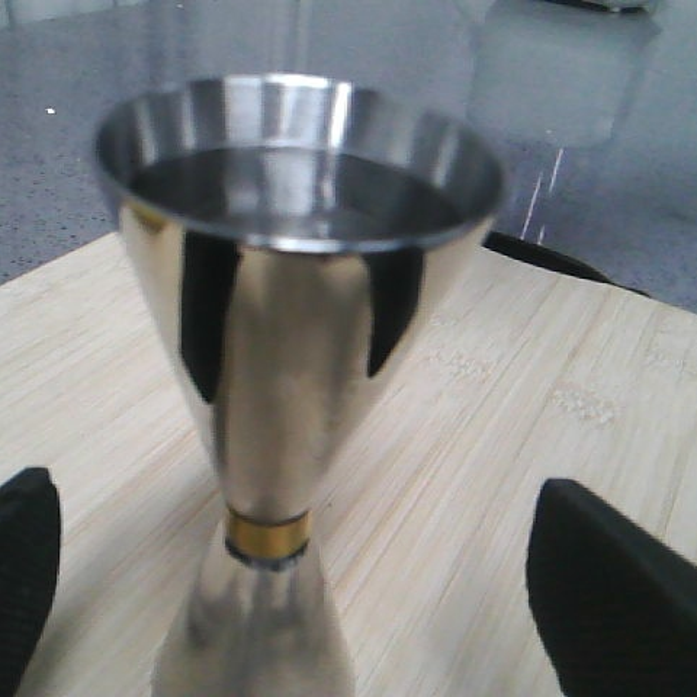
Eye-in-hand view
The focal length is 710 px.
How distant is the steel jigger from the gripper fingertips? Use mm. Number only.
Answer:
50
